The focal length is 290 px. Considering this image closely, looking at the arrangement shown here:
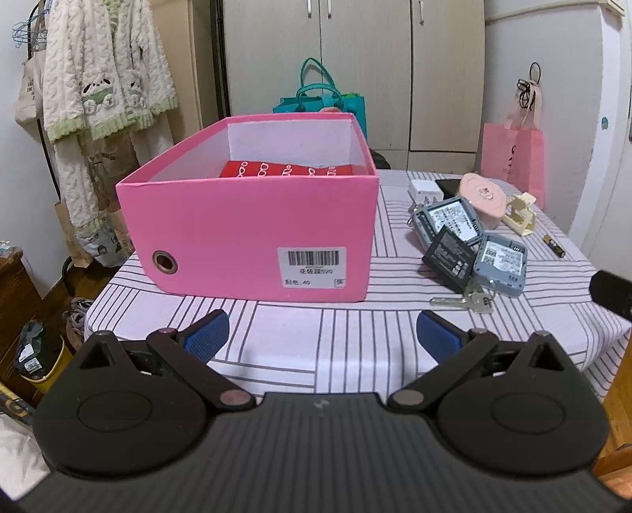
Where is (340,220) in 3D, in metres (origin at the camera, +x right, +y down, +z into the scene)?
(0.015, -0.016, 0.200)

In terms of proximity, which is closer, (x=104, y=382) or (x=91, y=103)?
(x=104, y=382)

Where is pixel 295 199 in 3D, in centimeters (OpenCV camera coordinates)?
(-1.4, -2.9, 19.1)

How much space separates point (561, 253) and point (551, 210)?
0.60 metres

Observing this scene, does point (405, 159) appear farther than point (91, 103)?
Yes

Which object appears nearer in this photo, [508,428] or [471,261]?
[508,428]

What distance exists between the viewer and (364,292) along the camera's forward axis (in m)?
0.24

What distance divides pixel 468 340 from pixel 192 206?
0.18 m

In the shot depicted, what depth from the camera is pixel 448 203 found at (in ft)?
1.06

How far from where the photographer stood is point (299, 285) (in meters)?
0.23

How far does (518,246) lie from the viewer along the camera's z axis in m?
0.29

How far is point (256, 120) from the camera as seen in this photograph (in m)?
0.42

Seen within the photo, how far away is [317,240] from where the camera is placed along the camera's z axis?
0.21 metres

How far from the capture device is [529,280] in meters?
0.26

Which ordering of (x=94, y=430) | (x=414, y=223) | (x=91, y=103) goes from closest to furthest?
(x=94, y=430)
(x=414, y=223)
(x=91, y=103)

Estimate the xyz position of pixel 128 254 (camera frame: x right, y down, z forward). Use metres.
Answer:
(-0.742, 0.039, 0.998)

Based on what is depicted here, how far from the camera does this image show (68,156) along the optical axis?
0.64 metres

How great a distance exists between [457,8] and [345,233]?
1236 mm

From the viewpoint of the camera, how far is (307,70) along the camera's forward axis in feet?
3.12

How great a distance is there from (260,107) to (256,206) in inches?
38.08

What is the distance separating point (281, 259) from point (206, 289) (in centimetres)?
7.6

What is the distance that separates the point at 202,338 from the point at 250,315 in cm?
13.2

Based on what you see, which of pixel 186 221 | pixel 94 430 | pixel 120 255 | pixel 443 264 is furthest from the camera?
pixel 120 255
